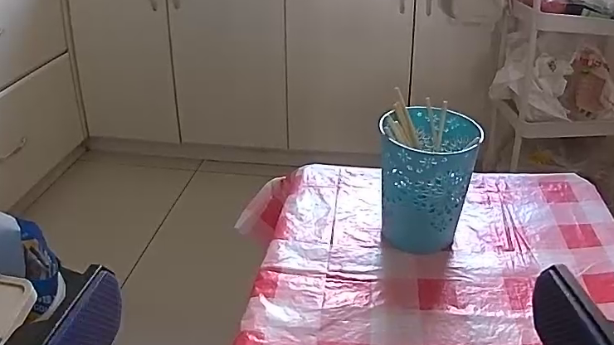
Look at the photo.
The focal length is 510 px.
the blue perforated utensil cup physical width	11.2cm
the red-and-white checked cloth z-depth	51.5cm
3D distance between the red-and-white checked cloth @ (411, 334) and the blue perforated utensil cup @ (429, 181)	18.1cm
